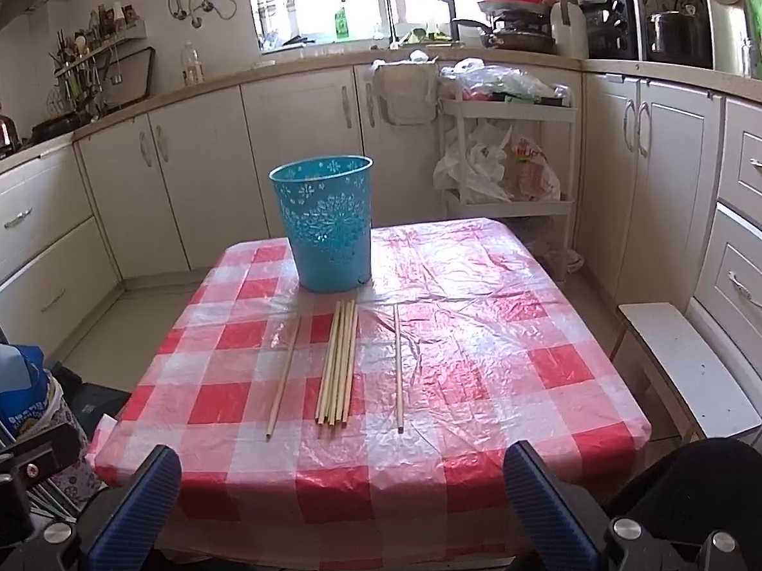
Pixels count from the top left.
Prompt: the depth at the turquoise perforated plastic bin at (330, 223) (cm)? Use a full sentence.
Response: Measured from the camera, the turquoise perforated plastic bin at (330, 223) is 46.2 cm away.

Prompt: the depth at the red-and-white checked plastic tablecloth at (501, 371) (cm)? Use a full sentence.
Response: Measured from the camera, the red-and-white checked plastic tablecloth at (501, 371) is 35.7 cm away.

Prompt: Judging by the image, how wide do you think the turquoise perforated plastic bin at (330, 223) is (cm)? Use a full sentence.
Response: The width across the turquoise perforated plastic bin at (330, 223) works out to 10.9 cm.

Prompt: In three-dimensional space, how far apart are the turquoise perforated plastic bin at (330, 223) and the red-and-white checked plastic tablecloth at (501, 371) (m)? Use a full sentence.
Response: The distance from the turquoise perforated plastic bin at (330, 223) to the red-and-white checked plastic tablecloth at (501, 371) is 0.259 m.

